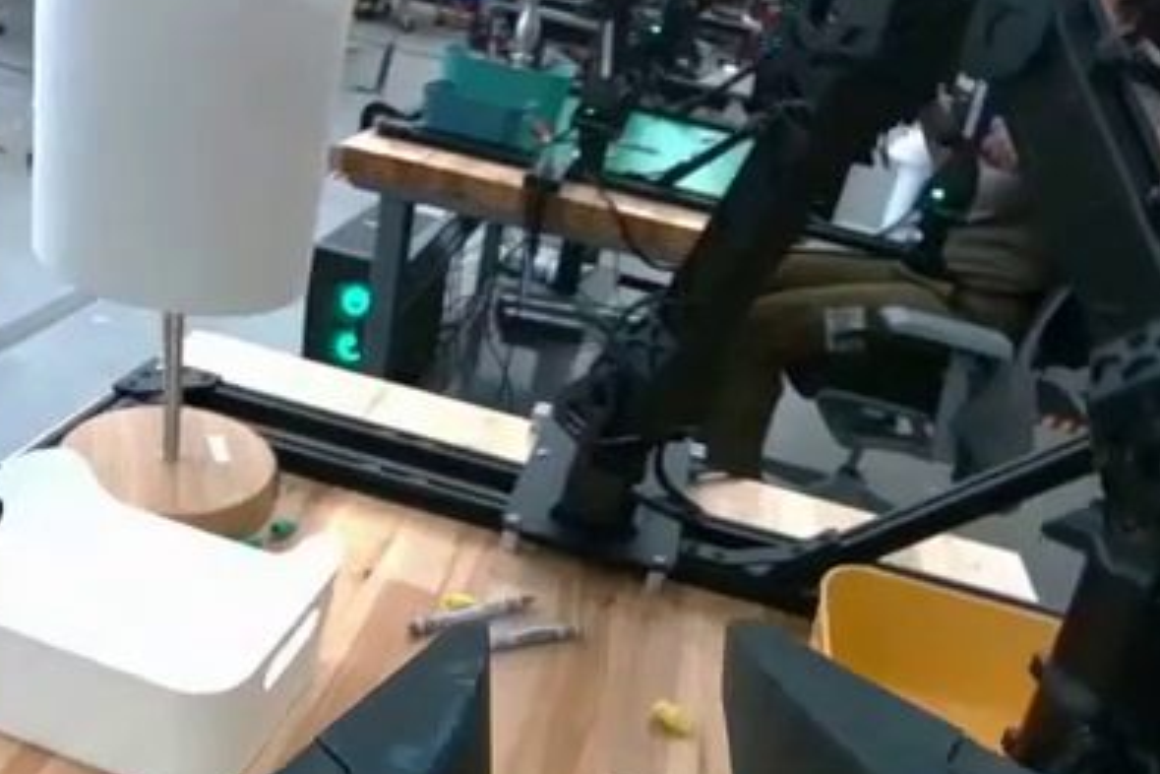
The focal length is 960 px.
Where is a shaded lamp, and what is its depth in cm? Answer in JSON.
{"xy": [190, 51], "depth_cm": 45.9}
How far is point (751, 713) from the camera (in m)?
0.09
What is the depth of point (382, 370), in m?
2.05
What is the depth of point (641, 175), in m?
1.72
